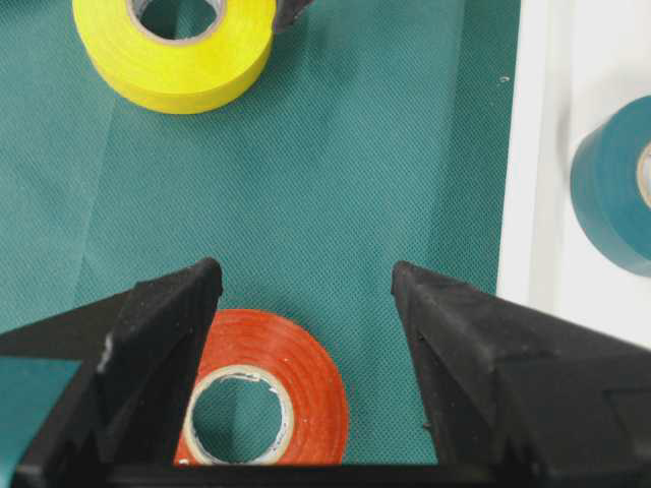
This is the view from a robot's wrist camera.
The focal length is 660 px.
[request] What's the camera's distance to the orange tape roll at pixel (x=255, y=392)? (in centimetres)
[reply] 24.1 cm
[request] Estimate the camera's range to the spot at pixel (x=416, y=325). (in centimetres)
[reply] 14.0 cm
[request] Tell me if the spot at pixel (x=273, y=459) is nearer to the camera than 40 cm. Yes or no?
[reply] yes
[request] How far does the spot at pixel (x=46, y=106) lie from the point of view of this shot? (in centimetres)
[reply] 25.3 cm
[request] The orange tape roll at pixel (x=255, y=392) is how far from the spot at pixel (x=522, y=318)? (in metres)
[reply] 0.150 m
